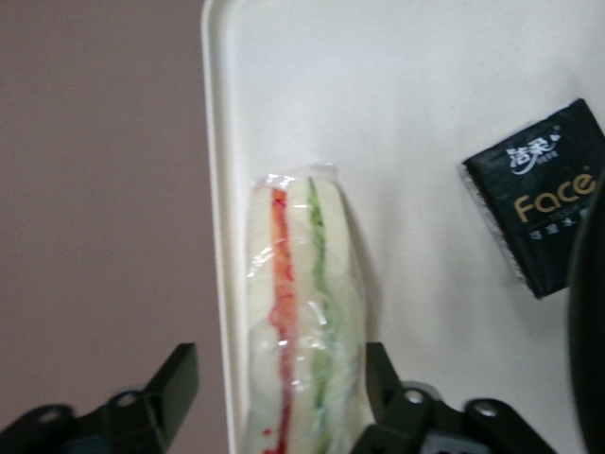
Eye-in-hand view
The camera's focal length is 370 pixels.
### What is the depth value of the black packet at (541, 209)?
0.157 meters.

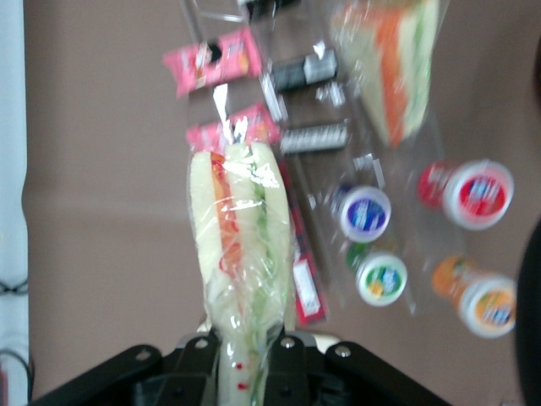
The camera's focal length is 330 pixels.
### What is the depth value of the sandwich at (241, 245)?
0.152 meters.

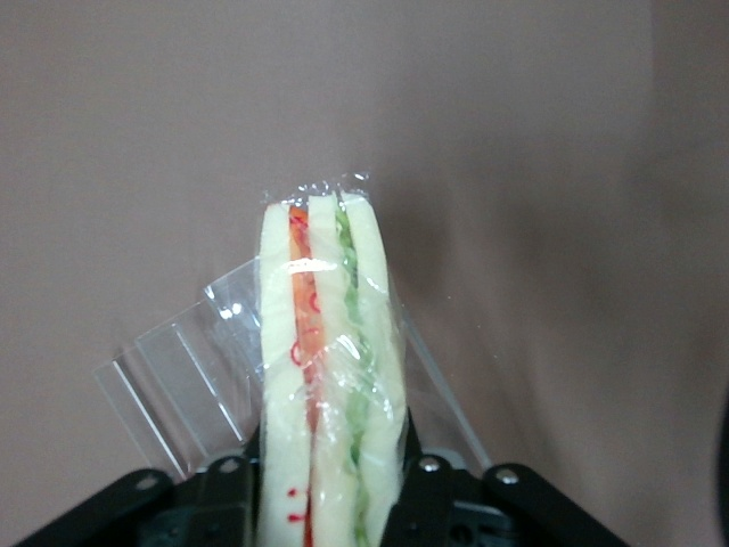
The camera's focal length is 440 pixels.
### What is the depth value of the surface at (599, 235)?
0.347 meters.

